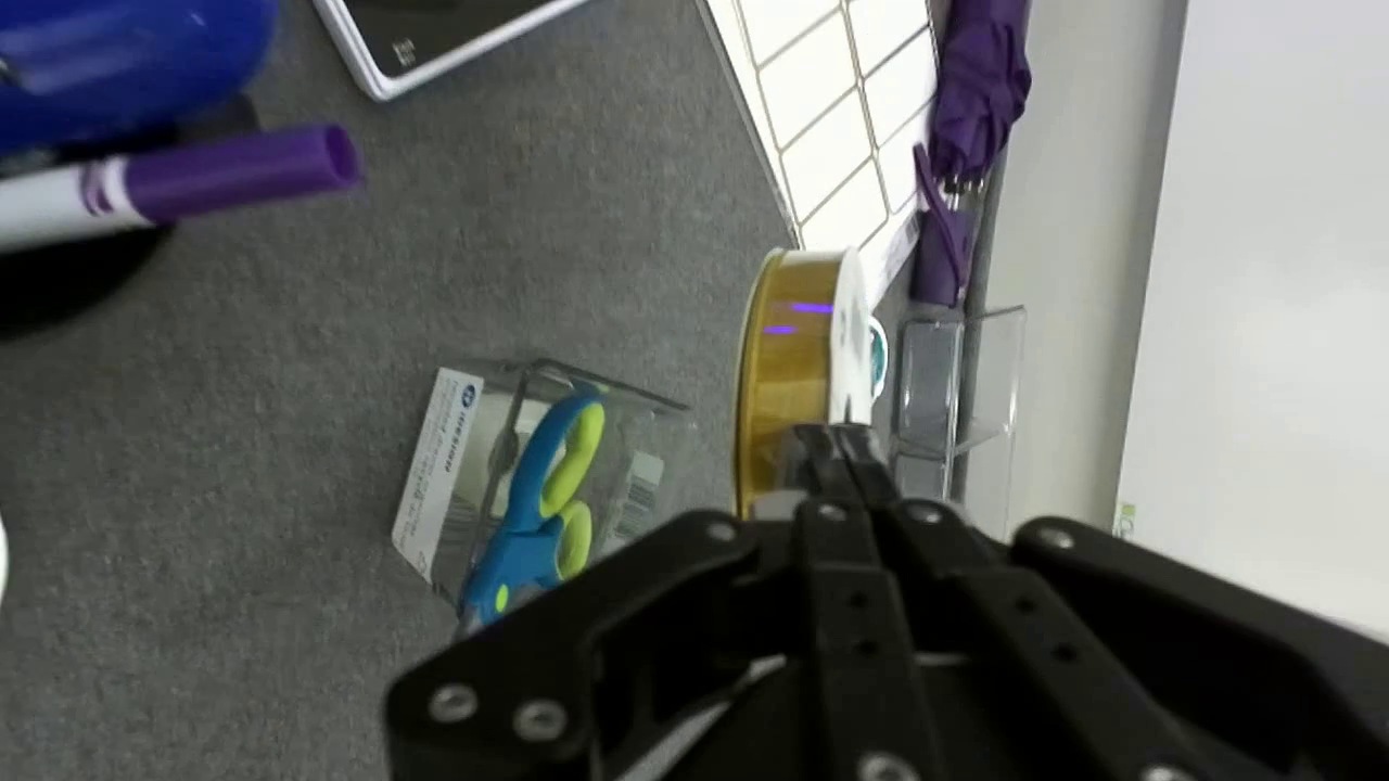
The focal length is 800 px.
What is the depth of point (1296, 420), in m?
0.630
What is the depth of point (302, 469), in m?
0.309
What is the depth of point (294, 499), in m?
0.309
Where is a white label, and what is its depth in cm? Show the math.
Pixel: (456, 397)
Edges: (409, 560), (462, 373)
Apparent size = √((462 − 409)² + (560 − 373)²) = 194 px
Physical size ≈ 8.4 cm
Depth = focal length × physical size / apparent size = 800 × 8.4 / 194 = 34.6 cm
